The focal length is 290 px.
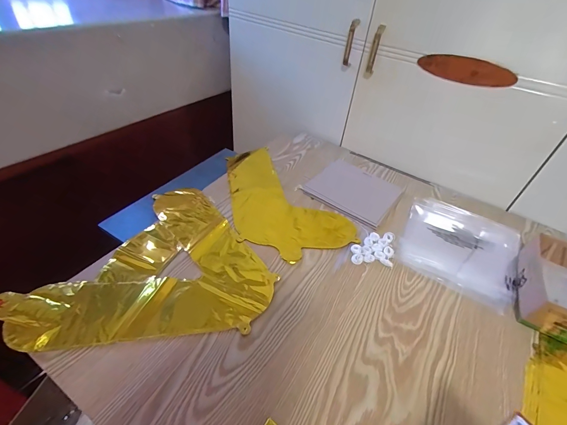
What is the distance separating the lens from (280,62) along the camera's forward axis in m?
1.134

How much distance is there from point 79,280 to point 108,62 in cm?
68.2

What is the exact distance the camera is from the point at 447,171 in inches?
29.91

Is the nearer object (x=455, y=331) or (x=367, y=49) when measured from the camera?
(x=455, y=331)

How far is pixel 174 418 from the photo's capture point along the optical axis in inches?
13.91

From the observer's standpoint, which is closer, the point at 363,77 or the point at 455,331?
the point at 455,331

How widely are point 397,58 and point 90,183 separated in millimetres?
998

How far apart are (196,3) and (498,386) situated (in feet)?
4.552

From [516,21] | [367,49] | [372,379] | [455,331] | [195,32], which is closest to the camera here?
[372,379]

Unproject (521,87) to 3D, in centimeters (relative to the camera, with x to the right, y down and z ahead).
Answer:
(49.5, -26.0, 60.3)

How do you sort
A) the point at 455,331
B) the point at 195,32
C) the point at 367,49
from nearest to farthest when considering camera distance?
the point at 455,331 < the point at 367,49 < the point at 195,32

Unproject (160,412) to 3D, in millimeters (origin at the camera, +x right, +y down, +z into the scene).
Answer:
(-151, 245, 356)

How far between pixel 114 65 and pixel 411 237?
954 mm

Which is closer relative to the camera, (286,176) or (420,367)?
(420,367)

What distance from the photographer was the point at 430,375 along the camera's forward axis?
1.379 feet

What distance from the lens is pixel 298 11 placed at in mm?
1029

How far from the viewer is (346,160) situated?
0.833 metres

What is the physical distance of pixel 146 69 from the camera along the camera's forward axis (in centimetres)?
98.5

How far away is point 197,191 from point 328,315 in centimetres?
41.1

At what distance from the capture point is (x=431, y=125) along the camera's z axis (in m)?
0.729

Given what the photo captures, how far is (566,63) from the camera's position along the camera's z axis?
55.5 cm

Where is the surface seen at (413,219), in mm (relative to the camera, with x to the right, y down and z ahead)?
(297, 16, 667)

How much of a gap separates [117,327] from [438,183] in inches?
31.21
